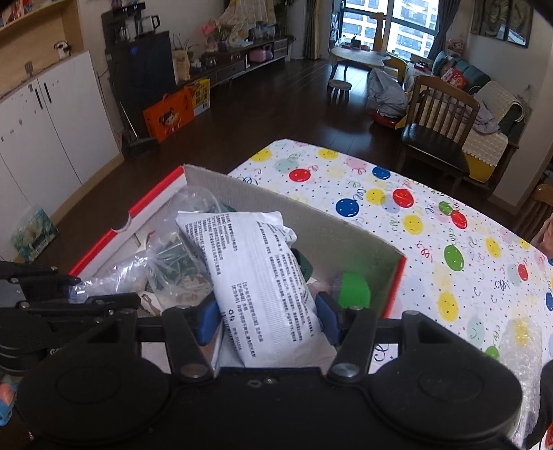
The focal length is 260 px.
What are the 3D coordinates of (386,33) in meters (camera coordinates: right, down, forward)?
(1.921, -3.370, 2.962)

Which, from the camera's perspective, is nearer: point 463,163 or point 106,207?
point 463,163

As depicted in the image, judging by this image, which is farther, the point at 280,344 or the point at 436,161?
the point at 436,161

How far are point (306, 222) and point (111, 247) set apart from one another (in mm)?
209

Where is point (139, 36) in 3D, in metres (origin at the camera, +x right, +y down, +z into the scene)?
(-1.035, -1.563, 1.354)

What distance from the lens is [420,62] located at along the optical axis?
2756mm

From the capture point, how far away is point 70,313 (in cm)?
12.2

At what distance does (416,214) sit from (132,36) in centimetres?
227.0

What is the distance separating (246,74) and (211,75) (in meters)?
0.980

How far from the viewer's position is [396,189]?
17.08 inches

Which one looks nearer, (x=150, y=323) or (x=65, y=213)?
(x=150, y=323)

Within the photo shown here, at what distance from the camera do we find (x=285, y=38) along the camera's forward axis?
3.101 metres

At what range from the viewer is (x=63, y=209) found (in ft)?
4.458

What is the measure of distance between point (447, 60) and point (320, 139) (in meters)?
2.765

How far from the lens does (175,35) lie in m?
1.825

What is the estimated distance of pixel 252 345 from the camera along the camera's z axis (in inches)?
4.89

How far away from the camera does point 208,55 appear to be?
223.0 cm

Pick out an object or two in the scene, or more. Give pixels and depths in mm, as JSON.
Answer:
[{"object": "balloon-print cloth", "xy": [431, 221], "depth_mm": 387}, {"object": "cardboard box", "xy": [311, 221], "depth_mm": 260}, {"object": "white printed pouch", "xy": [255, 273], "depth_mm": 138}]
